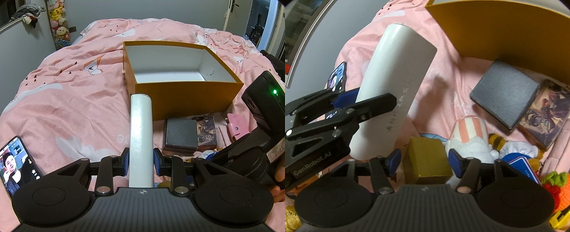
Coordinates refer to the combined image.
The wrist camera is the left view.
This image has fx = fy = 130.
Prompt: Checking: how far is the pink bed at pixel [71, 99] from my camera right now, in mm? Leave out the unit.
Response: 282

Prompt: Quick one: depth of the spot at [146, 101], in mm? Leave out the unit.
Response: 164

Prompt: Depth difference? the spot at [156, 119] vs. the orange box at pixel [187, 96]. Answer in mm. Leave out the unit.
Response: 45

Prompt: what is distance between the spot at [146, 101] and the orange box at pixel [187, 96]
Answer in mm. Leave out the unit.
Response: 141

Prompt: dist the spot at [152, 68] to the spot at [204, 40], in mm? Leave out the unit.
Response: 484

Prompt: What depth does the camera see the spot at [167, 53] at, in mm? Leave out the unit.
Response: 399

Prompt: Please report the distance between the lens and the spot at [204, 40]. Answer in mm. Leave out the unit.
Response: 628

Prompt: Give me the depth of the spot at [152, 68]. Answer in mm. Leave out the unit.
Response: 440

